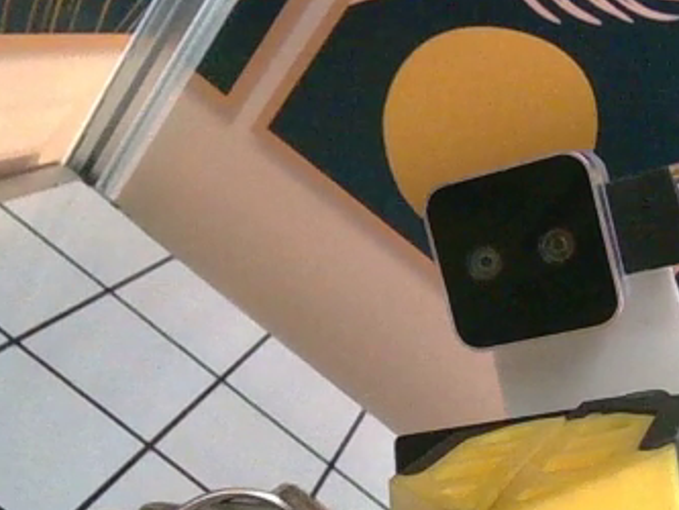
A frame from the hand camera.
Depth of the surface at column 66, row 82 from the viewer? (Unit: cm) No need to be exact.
66 cm
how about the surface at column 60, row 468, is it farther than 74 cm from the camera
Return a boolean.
false
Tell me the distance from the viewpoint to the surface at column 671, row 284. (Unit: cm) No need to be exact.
18 cm
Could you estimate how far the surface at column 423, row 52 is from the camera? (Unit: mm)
668 mm
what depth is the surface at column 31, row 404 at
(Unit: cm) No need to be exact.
47 cm
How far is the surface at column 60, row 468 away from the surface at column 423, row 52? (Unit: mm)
417 mm
